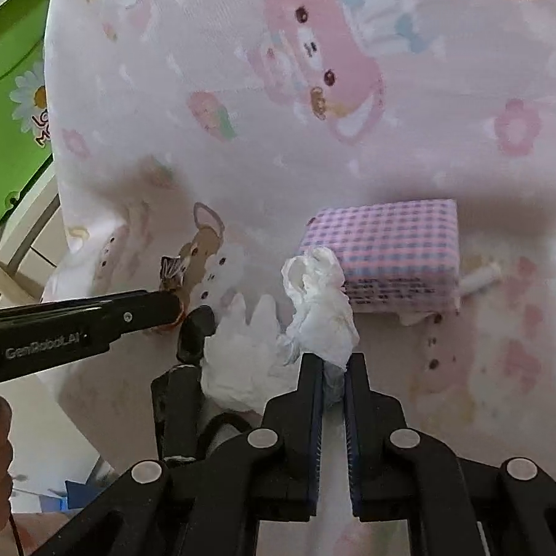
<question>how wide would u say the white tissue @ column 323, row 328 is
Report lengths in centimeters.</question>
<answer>2.0</answer>
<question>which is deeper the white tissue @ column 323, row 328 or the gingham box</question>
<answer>gingham box</answer>
